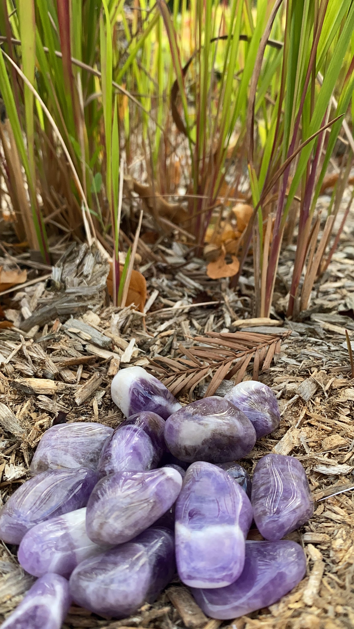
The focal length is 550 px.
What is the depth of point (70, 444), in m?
0.17
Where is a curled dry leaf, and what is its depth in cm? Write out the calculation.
Pixel: (133, 288)
Opposite edges: (109, 268), (145, 301)
Apparent span = sqrt((145 - 109)^2 + (301 - 268)^2) = 49 px
Real span: about 2.1 cm
Distance from the camera = focal length * real span / apparent span = 550 * 2.1 / 49 = 23.6 cm
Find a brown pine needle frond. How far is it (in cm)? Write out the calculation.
Pixel: (217, 360)
Opposite edges: (158, 375), (290, 333)
Apparent span = sqrt((290 - 158)^2 + (375 - 333)^2) = 139 px
Real span: about 5.0 cm
Distance from the camera = focal length * real span / apparent span = 550 * 5.0 / 139 = 19.8 cm
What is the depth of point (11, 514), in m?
0.15
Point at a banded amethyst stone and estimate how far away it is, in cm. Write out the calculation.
Pixel: (210, 527)
Opposite edges: (210, 586), (212, 464)
Apparent span = sqrt((212 - 210)^2 + (586 - 464)^2) = 122 px
Real span: about 3.1 cm
Distance from the camera = focal length * real span / apparent span = 550 * 3.1 / 122 = 14.0 cm
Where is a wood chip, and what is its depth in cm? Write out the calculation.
Pixel: (87, 333)
Opposite edges: (64, 323), (111, 345)
Apparent span = sqrt((111 - 64)^2 + (345 - 323)^2) = 52 px
Real span: about 2.0 cm
Distance from the camera = focal length * real span / apparent span = 550 * 2.0 / 52 = 21.2 cm
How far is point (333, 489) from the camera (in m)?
0.16
